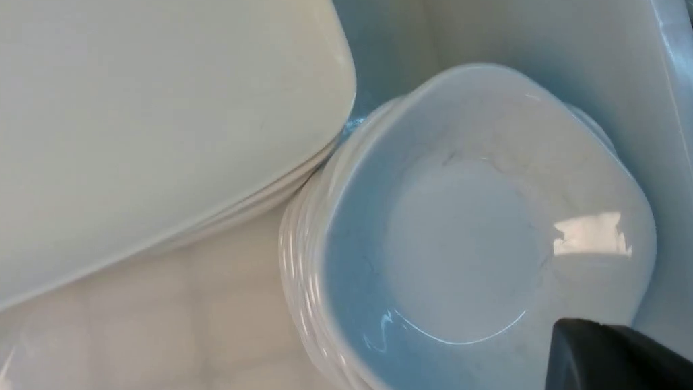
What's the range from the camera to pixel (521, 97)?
The camera is 21.9 cm from pixel (521, 97).
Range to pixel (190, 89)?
Roughly 24.7 cm from the viewpoint.
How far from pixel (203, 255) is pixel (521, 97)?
Looks like 17.2 cm.
